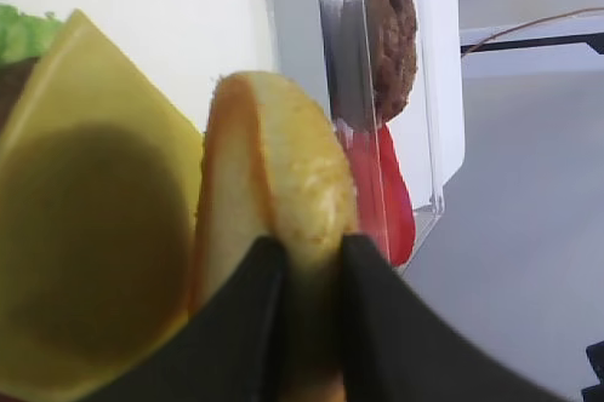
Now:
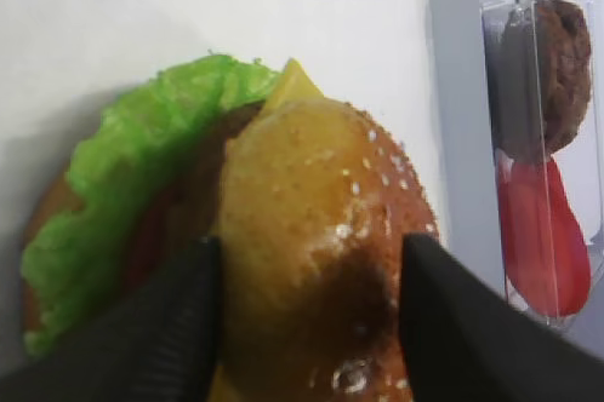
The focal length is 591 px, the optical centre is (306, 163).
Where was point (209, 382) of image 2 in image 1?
on the gripper
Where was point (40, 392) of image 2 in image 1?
on the gripper
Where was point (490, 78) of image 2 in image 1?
[325, 49]
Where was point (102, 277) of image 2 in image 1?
out of view
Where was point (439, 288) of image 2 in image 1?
on the gripper
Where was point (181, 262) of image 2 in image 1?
on the gripper
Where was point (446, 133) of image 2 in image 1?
hidden
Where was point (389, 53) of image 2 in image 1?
[222, 21]
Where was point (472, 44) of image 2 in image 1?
[306, 15]
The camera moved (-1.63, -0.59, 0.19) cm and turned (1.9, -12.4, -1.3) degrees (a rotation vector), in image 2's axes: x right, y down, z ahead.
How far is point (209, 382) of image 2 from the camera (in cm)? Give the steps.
Same point in image 1: it moves with the camera, so can't triangulate
Estimated depth ≈ 11.0 cm
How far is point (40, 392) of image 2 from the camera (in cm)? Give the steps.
Same point in image 1: it moves with the camera, so can't triangulate
Estimated depth ≈ 6.5 cm
